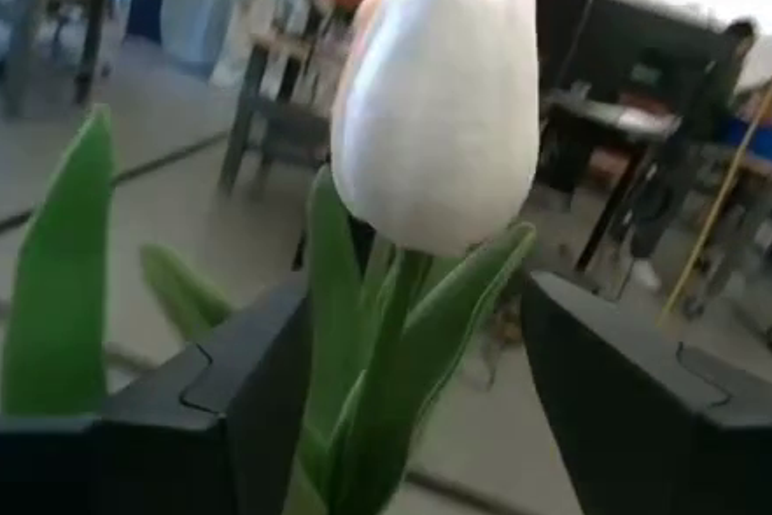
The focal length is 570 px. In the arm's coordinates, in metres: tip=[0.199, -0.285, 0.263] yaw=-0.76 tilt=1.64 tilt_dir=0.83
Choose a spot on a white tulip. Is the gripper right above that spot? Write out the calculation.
White tulip: at (435, 112)
Where the gripper would land: (361, 473)
Offset right in the image ≈ -0.010 m, ignoring height (the point only appears right of the landing spot because of the viewpoint)
Offset up in the image ≈ 0.008 m
Image right, in the arm's axes = (cos(yaw), sin(yaw)) = (cos(-0.76), sin(-0.76)) = (0.725, -0.689)
Image up, in the arm's axes = (-sin(yaw), cos(yaw)) = (0.689, 0.725)
Move = offset right · image right + offset up · image up = -0.010 · (0.725, -0.689) + 0.008 · (0.689, 0.725) = (-0.002, 0.013) m
Target = tip + move = (0.199, -0.285) + (-0.002, 0.013) = (0.197, -0.272) m
Distance to move = √((-0.002)² + 0.013²) = 0.013 m
Lined up (within 0.02 m)? 0.013 < 0.02, so yes
